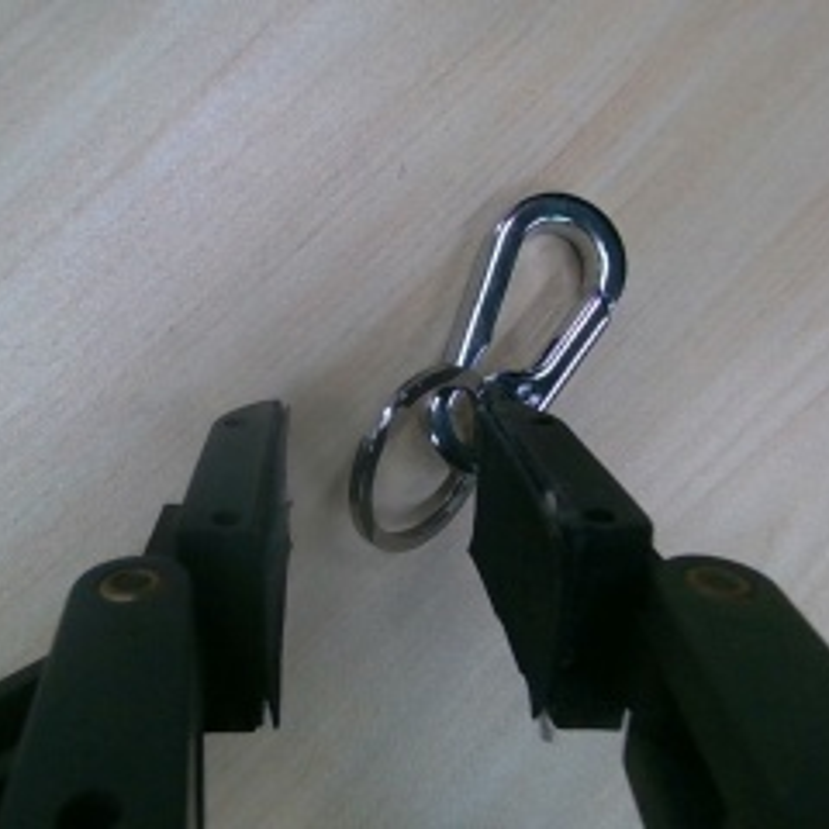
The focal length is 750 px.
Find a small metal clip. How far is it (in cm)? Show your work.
Location: (557, 215)
Edges: (381, 544), (594, 208)
Size in pixels = √((594 - 381)² + (544 - 208)²) = 398 px
Actual size ≈ 6.5 cm
Depth = focal length · actual size / size in pixels = 750 · 6.5 / 398 = 12.2 cm
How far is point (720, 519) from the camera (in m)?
0.132
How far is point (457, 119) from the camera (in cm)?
12.3
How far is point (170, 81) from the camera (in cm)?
11.5
